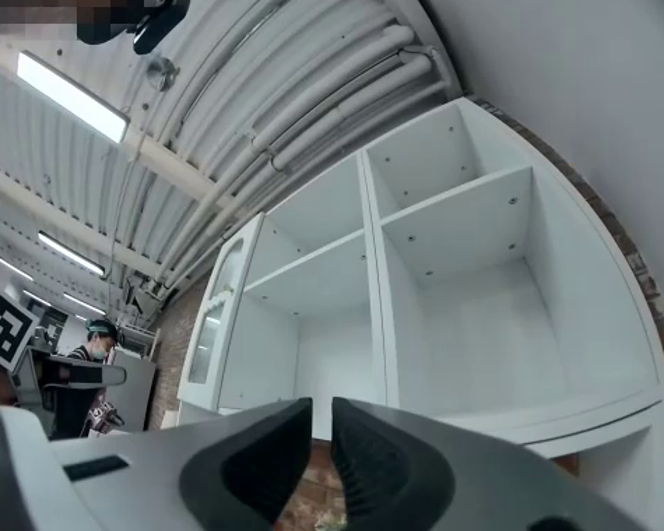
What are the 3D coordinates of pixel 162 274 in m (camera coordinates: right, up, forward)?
(-2.208, -0.061, 2.311)

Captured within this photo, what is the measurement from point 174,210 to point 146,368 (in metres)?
1.953

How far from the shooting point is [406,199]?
660 mm

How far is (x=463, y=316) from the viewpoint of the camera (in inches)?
16.43

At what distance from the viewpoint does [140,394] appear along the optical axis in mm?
1694

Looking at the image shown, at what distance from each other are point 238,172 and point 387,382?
146.4 centimetres

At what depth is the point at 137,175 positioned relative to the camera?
1585 millimetres

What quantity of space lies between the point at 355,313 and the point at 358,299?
0.051m

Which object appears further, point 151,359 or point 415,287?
point 151,359

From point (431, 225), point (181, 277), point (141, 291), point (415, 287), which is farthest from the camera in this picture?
point (141, 291)

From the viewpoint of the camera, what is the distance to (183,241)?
5.800ft

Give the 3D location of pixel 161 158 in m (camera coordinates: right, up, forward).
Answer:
(-1.376, 0.928, 1.379)

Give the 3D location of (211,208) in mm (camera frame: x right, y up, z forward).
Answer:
(-1036, 516, 1683)

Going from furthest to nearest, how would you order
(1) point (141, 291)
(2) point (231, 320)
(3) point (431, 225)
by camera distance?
(1) point (141, 291) > (2) point (231, 320) > (3) point (431, 225)

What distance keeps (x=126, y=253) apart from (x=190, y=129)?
2357 mm

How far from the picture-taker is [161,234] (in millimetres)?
2271

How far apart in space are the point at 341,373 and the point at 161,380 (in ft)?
8.147

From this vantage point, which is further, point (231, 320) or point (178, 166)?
point (178, 166)

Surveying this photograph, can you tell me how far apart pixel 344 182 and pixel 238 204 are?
3.566 feet

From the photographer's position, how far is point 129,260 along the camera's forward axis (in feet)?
7.926

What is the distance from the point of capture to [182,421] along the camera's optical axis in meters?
0.480

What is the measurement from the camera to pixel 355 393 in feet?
1.538

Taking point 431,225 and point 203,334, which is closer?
point 431,225
